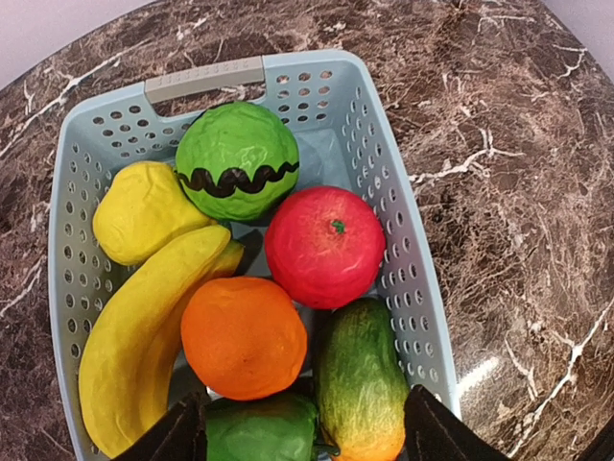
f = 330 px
Decreasing the gripper's distance from the food requires a lateral move to the right.
Shifting the food seen at (323, 245) onto where the basket seen at (408, 240) is means going, along the camera's axes, 4.8 centimetres to the right, 0.2 centimetres up and 0.2 centimetres forward.
